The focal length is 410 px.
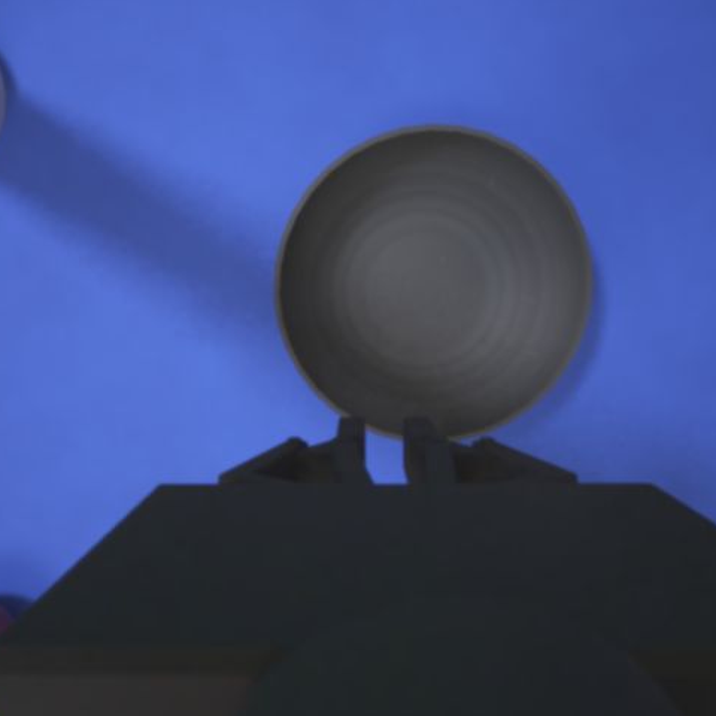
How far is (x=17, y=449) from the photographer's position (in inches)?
10.81

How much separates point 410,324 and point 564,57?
0.17m

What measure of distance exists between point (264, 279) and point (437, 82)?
15.3cm

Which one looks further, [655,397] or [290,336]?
[655,397]

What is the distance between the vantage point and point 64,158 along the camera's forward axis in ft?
0.80

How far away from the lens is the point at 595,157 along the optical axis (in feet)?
0.78

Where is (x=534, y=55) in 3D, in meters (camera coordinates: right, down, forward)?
(0.101, -0.173, 0.231)

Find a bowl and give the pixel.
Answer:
(433, 281)

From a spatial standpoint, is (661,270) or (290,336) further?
(661,270)

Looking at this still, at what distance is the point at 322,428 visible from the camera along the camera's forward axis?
0.27 meters

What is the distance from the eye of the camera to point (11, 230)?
251 millimetres

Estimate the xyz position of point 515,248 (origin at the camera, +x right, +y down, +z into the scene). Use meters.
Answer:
(0.090, -0.063, 0.237)

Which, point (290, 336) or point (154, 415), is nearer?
point (290, 336)

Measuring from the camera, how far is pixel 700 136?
0.24 m

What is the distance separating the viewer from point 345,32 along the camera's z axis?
0.23 metres

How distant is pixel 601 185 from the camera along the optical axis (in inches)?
9.51

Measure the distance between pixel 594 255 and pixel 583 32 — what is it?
0.12 meters

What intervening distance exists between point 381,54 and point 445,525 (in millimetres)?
258
